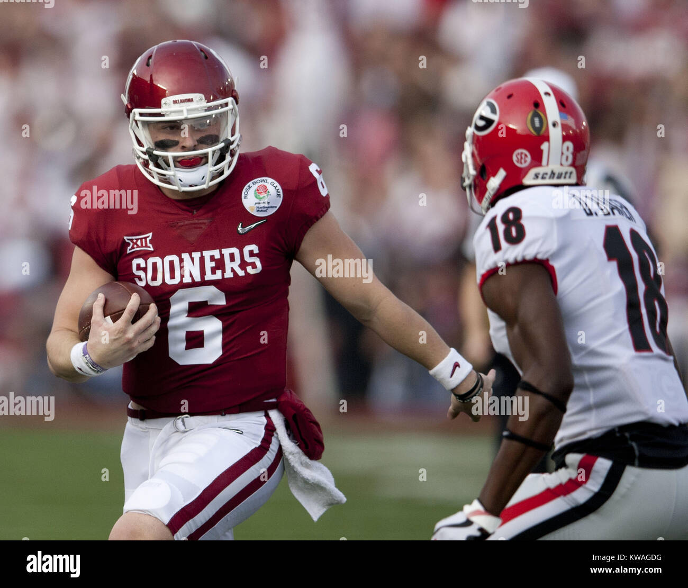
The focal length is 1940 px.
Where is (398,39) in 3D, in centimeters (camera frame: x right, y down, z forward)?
(52, -244, 1855)

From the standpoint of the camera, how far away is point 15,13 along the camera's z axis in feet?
67.3

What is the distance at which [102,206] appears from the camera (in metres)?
6.60

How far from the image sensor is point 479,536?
4902 millimetres

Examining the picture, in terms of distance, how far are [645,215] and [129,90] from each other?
1002 cm

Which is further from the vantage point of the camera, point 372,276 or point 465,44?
point 465,44

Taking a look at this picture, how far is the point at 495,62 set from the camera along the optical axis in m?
17.7

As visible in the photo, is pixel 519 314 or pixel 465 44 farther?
pixel 465 44

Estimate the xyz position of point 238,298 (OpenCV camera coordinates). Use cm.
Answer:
(-36, 2, 659)

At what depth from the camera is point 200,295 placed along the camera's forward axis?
21.4 feet

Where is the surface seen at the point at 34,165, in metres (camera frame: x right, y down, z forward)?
(-3.07, -1.27, 19.19)

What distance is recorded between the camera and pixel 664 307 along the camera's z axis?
5660mm

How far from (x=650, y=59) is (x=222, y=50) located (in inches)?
162

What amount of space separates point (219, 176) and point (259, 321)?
1.70ft

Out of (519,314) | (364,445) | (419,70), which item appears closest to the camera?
(519,314)

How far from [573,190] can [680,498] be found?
110cm

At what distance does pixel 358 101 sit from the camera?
18.3m

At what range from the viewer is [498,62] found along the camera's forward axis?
17.7 metres

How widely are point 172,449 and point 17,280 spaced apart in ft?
42.6

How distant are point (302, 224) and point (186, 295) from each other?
0.48m

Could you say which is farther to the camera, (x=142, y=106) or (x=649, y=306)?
(x=142, y=106)

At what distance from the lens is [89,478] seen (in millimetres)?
13312

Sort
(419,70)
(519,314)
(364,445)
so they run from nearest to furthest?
(519,314)
(364,445)
(419,70)
